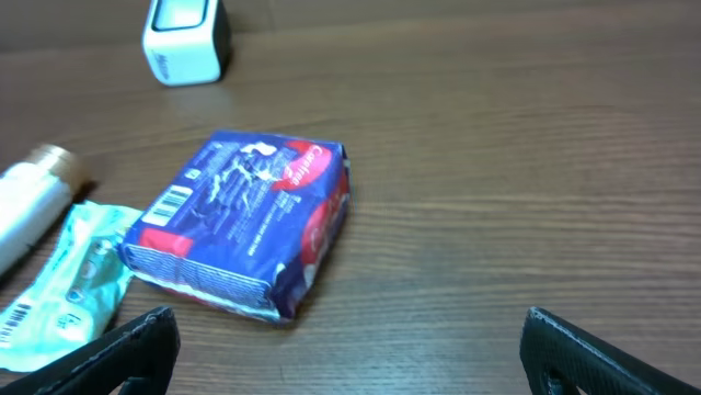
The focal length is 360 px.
> Is the white tube on the left or right of the gripper as seen in the photo? Answer in JSON.
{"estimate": "left"}
> Compute the distance along the gripper's forward axis from the finger tips to the purple pack. Measure in inches. Answer in JSON.
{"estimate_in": 4}
> How far must I translate sideways so my jaws align with the purple pack in inches? Answer in JSON. Count right as positive.
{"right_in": -3}
> how far ahead along the gripper direction is the white tube
Measure in inches. Answer in JSON.
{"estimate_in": 8}
